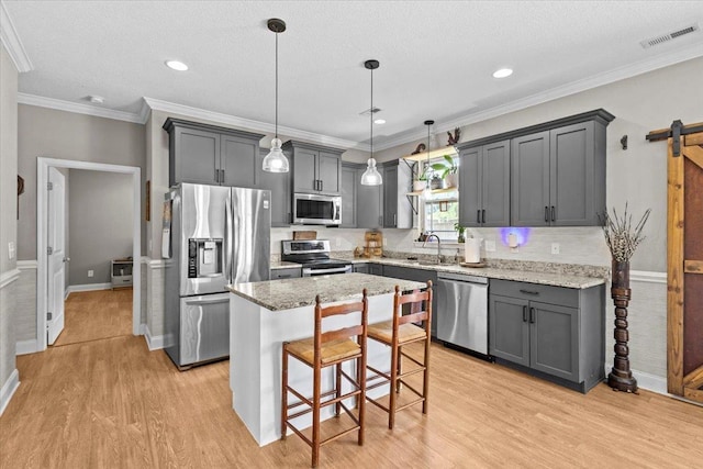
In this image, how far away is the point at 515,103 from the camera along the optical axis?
3898mm

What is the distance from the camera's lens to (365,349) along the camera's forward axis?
85.9 inches

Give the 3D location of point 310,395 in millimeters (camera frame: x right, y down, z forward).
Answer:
(-286, 1122, 2469)

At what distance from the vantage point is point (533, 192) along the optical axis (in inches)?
137

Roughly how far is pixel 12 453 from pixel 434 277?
144 inches

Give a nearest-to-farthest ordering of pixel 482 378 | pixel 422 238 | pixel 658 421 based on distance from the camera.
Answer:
1. pixel 658 421
2. pixel 482 378
3. pixel 422 238

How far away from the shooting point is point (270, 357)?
2240 mm

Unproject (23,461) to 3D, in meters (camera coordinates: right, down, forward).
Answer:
(-1.89, 1.31, 2.05)

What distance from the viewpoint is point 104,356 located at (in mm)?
3744

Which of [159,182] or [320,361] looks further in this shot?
[159,182]

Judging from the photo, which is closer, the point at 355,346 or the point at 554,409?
the point at 355,346

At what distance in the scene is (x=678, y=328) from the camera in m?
2.81

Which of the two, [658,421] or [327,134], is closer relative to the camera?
[658,421]

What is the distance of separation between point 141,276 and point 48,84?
223 cm

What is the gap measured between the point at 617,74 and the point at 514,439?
10.3ft

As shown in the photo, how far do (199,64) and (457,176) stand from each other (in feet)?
10.3

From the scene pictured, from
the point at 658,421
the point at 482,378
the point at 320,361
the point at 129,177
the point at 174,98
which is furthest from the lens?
the point at 129,177

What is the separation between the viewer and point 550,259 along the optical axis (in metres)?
3.63

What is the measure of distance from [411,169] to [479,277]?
2187mm

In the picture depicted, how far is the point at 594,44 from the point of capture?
271cm

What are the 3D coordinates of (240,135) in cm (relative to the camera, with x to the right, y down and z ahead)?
(-130, -116, 416)

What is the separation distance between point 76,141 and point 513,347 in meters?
5.19

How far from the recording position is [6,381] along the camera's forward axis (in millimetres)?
2744
